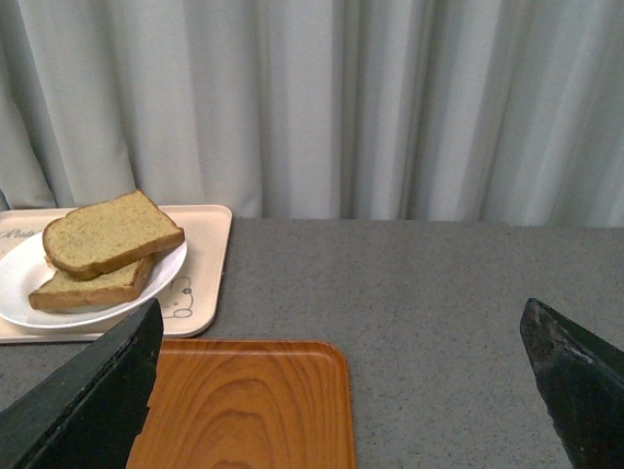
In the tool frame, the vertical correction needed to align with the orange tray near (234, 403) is 28 centimeters down.
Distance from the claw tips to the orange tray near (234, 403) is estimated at 34 centimeters.
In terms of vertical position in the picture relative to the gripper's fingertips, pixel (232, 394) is further down.
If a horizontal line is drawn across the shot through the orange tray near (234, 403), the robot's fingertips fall above it.
